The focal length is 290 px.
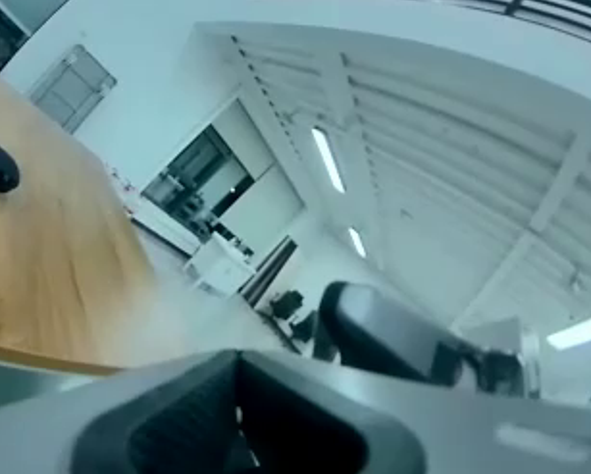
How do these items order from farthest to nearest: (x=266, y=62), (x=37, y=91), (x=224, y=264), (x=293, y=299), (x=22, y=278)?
(x=293, y=299), (x=224, y=264), (x=266, y=62), (x=37, y=91), (x=22, y=278)

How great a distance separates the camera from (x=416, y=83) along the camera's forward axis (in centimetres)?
185.0

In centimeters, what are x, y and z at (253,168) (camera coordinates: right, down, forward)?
(-65.4, -109.5, 450.9)

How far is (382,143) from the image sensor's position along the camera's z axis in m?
2.664

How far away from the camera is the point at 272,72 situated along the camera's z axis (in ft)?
9.584

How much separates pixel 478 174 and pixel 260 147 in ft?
10.259

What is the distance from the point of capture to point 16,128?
429 millimetres

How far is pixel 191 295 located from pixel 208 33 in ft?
10.200

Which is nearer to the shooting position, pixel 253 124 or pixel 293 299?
pixel 253 124

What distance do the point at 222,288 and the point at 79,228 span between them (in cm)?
374.1

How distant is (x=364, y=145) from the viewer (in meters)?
2.860

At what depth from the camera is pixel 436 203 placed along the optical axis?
2762 millimetres

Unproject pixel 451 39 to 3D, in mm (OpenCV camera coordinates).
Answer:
(829, -948, 1234)

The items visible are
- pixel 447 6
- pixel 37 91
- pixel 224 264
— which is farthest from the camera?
pixel 224 264

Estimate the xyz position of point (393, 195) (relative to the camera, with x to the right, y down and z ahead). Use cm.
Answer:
(108.4, -43.9, 319.5)

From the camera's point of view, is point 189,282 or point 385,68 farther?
point 189,282

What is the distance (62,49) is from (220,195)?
2991mm

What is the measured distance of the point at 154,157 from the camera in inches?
121.99

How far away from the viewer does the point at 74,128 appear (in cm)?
222.4

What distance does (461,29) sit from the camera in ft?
4.038

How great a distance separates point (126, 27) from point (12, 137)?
2.742 meters

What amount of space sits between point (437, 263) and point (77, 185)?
3.788m

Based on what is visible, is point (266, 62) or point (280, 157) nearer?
point (266, 62)
